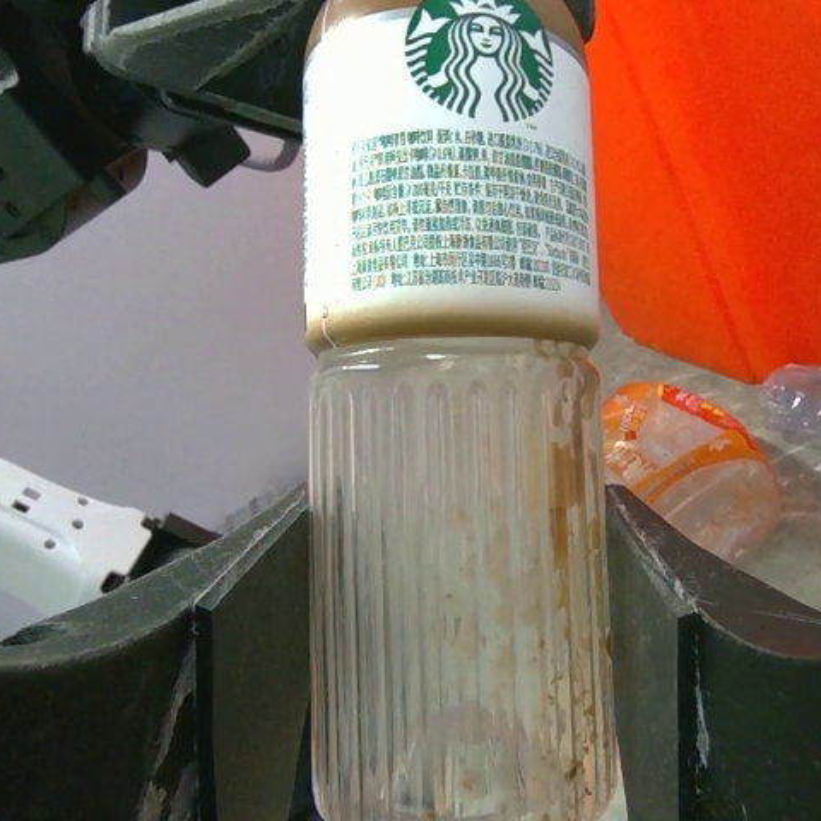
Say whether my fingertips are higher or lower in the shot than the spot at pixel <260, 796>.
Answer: higher
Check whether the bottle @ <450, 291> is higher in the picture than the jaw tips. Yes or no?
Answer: yes
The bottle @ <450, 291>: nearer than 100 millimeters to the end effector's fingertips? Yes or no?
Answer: yes
